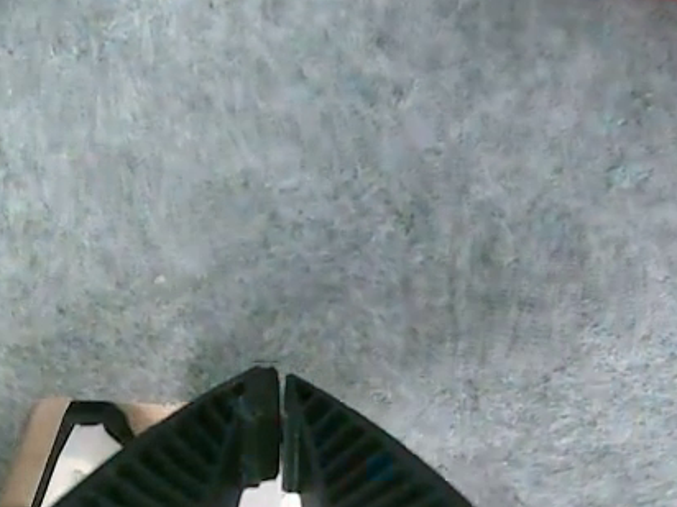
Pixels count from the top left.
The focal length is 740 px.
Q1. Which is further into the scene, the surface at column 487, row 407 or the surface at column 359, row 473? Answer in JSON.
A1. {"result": "surface at column 487, row 407"}

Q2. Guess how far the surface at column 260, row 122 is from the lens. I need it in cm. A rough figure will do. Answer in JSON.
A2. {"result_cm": 18}

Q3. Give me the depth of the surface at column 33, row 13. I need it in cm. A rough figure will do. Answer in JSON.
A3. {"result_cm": 17}

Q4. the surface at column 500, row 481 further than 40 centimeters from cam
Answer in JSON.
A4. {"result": false}

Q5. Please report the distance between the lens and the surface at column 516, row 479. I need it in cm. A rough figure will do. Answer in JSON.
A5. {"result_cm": 24}

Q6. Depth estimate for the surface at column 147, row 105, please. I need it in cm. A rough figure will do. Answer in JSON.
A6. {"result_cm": 18}

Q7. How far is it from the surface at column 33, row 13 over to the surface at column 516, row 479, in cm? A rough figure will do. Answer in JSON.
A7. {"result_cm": 19}

